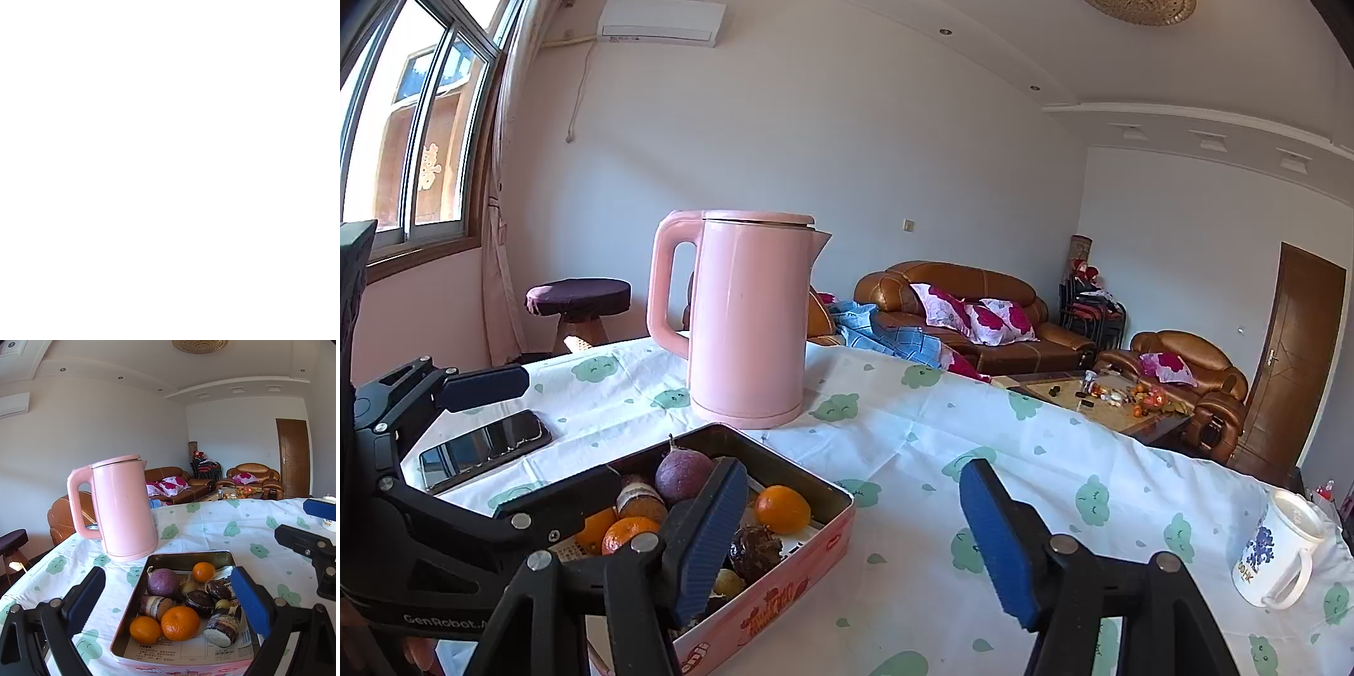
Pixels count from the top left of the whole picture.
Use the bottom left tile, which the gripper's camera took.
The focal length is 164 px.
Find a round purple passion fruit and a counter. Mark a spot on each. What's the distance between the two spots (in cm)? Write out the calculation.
Round purple passion fruit: at (163, 582), depth ≈ 21.7 cm
Counter: at (225, 538), depth ≈ 40.4 cm
Gap in the image plane ≈ 16.3 cm
Depth gap = 40.4 - 21.7 = 18.7 cm
Total distance = √(gap in the image plane² + depth gap²) = √(16.3² + 18.7²) = 24.8 cm
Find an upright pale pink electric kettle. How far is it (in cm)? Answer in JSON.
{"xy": [124, 511], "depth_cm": 33.6}
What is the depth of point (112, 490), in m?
0.32
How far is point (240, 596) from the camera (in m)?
0.09
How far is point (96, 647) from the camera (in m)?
0.15
